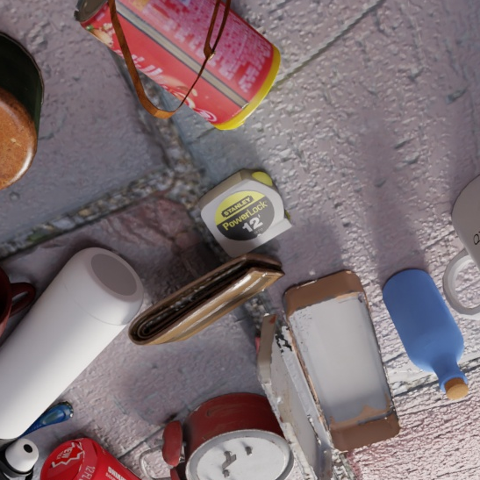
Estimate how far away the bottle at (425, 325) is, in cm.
68.1
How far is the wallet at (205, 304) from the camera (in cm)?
66.5
